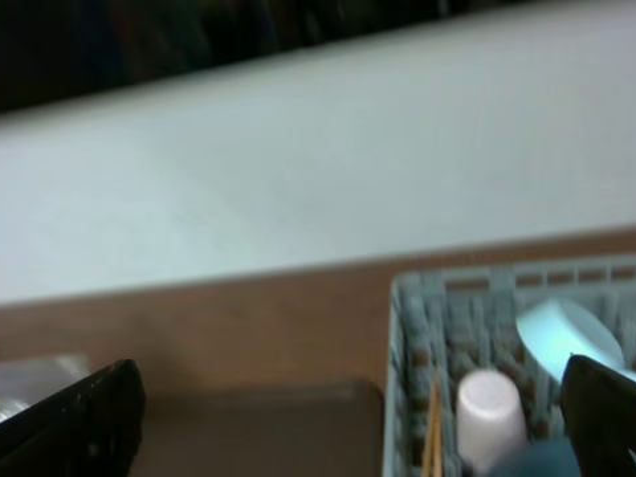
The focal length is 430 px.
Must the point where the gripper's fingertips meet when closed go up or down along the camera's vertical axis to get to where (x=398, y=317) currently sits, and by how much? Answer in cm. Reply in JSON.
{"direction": "down", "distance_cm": 6.8}

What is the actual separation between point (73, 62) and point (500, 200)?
780 mm

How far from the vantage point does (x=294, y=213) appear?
786mm

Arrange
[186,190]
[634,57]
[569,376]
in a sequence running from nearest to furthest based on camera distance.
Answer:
[569,376]
[634,57]
[186,190]

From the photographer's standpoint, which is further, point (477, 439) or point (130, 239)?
point (130, 239)

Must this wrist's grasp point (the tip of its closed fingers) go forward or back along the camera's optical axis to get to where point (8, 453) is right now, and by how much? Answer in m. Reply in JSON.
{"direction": "back", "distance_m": 0.034}

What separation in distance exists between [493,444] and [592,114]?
1.691ft

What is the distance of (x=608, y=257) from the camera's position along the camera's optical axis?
68.4 cm

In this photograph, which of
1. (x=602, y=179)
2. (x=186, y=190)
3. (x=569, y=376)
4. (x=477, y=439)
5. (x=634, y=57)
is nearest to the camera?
(x=569, y=376)

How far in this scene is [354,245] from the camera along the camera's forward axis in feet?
2.63

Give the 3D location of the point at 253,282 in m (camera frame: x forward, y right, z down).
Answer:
(0.882, -0.128, 0.090)

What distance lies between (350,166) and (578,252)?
0.42 metres

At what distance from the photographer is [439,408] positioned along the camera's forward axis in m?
0.51

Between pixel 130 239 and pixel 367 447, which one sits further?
pixel 130 239

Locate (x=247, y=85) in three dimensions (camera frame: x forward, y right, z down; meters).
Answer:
(0.689, -0.111, -0.243)

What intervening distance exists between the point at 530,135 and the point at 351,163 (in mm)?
288

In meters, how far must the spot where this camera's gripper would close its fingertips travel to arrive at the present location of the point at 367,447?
0.49

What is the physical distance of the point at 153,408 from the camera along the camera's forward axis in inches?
26.19

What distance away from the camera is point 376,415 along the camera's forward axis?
0.56 meters

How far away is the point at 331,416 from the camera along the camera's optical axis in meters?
0.57

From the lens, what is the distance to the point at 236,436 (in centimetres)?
58.6

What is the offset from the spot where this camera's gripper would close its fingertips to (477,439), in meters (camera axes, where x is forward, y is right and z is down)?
(0.316, 0.151, 0.162)

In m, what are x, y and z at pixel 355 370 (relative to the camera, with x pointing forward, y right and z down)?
(0.634, 0.057, 0.195)

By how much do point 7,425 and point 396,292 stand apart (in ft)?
1.78

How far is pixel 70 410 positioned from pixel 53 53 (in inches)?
35.02

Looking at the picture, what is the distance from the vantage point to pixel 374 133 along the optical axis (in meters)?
0.69
